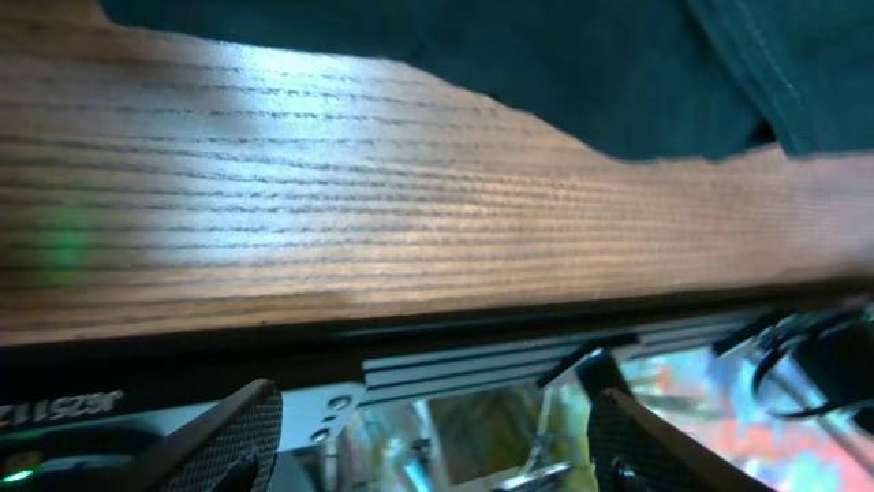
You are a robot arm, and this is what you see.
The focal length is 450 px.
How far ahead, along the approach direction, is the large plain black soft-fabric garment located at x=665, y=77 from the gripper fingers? about 2.2 in
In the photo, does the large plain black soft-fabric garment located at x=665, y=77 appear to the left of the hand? nope
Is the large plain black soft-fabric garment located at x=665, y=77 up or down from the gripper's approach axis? up
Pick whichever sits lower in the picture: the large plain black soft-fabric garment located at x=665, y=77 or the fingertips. the fingertips
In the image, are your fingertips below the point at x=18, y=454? nope
